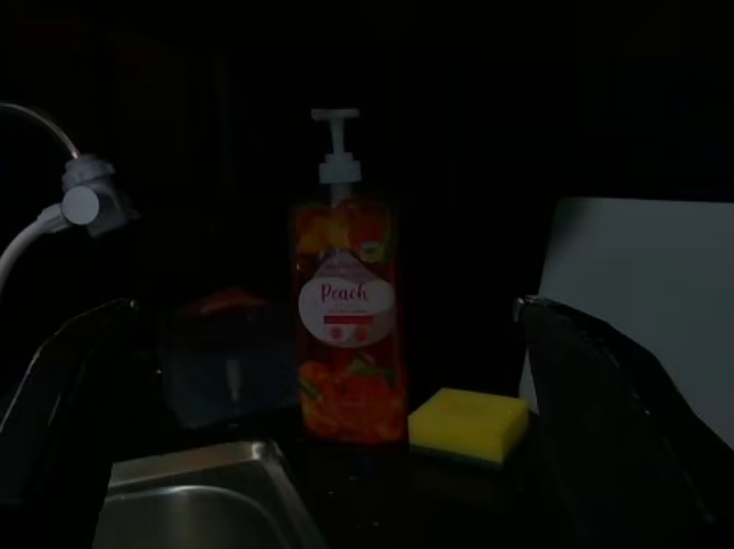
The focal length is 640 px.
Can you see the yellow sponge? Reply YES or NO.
YES
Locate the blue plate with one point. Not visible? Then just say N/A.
N/A
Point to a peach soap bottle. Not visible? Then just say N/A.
column 345, row 313
